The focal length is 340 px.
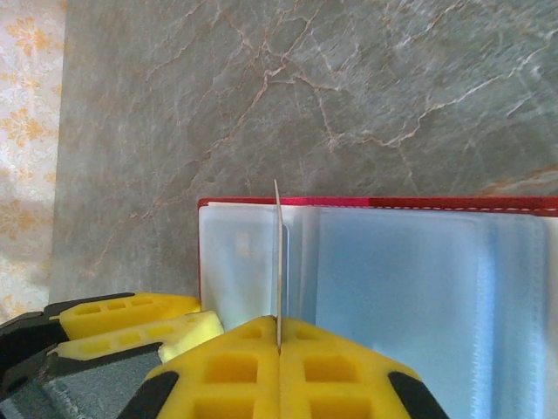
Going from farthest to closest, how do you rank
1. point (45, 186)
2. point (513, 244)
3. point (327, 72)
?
point (45, 186), point (327, 72), point (513, 244)

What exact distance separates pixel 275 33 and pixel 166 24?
0.128m

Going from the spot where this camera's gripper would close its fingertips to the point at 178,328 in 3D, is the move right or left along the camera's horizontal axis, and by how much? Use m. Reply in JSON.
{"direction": "left", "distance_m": 0.043}

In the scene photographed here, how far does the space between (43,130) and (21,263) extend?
0.208 meters

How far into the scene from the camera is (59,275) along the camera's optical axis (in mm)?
429

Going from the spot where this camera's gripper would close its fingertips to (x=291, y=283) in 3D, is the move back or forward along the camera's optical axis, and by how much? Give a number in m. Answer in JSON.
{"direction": "forward", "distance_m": 0.034}

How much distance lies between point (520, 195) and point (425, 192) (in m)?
0.024

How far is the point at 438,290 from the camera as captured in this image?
0.291 feet

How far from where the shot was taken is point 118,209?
289 millimetres

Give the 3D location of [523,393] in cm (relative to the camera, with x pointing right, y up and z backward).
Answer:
(5.4, -4.1, -7.5)

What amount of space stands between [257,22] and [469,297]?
15.1 cm

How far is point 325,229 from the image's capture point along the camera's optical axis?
0.117 metres

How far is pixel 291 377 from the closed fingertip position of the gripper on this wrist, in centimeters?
3.1

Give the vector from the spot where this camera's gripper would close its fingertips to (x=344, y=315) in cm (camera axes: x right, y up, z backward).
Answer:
(2.0, 0.0, -1.6)

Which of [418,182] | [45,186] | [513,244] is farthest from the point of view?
[45,186]

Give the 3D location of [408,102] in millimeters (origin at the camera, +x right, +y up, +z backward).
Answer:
(40, 33, -108)

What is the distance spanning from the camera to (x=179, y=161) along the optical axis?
215 mm

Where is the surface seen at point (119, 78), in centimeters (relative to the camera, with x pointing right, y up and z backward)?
(-14.8, 11.6, -30.6)

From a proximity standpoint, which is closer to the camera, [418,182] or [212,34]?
[418,182]

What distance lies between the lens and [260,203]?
0.511 feet

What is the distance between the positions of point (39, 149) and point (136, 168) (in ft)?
1.253

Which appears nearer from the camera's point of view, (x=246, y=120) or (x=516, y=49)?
(x=516, y=49)

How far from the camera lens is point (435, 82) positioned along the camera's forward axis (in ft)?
0.334

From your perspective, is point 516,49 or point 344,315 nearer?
point 516,49

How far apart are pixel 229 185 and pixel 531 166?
12.7 cm

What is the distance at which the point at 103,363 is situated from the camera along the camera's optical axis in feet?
0.371

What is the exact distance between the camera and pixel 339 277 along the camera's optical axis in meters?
0.111
